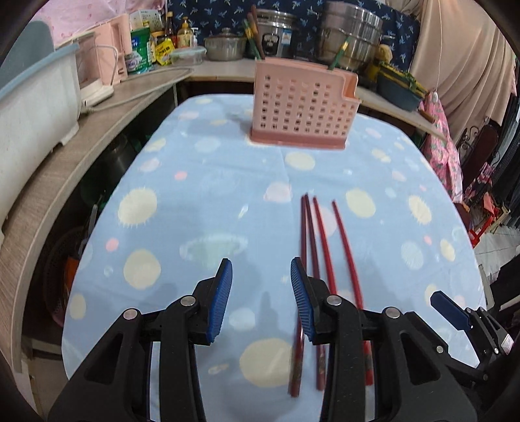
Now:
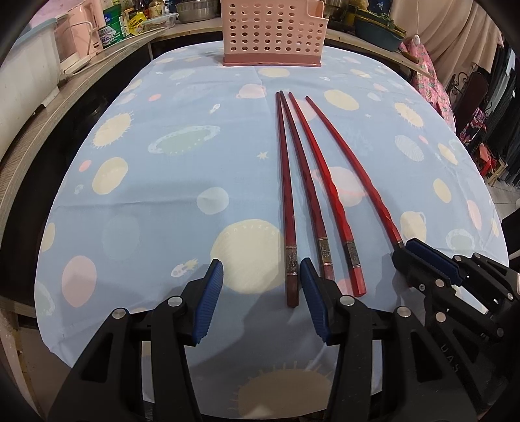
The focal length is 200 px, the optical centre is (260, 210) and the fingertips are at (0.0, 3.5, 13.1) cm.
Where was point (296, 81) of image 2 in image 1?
[322, 178]
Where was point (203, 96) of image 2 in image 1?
[231, 191]
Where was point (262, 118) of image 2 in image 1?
[287, 234]
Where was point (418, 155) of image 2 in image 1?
[419, 261]
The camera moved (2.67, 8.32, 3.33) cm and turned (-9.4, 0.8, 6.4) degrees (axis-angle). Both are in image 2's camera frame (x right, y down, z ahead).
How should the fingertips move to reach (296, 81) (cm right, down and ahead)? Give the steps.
Match in image 1: (322, 178)
Lens distortion: too large to triangulate
Depth ~ 24.9 cm
Right of the camera ~ 5.4 cm
Down from the camera ~ -19.2 cm
From the fingertips = (right, down, depth) - fingertips = (5.4, -19.2, 24.9) - (0.0, 3.5, 13.1) = (5.4, -22.7, 11.8) cm
Between the fingers? no
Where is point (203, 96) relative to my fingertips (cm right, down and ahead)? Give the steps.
Match in image 1: (231, 191)
Lens distortion: too large to triangulate
Depth ~ 22.2 cm
Right of the camera ~ -7.4 cm
Down from the camera ~ -14.9 cm
From the fingertips = (right, down, depth) - fingertips = (-7.4, -14.9, 22.2) - (0.0, 3.5, 13.1) = (-7.4, -18.4, 9.1) cm
Between the fingers? no
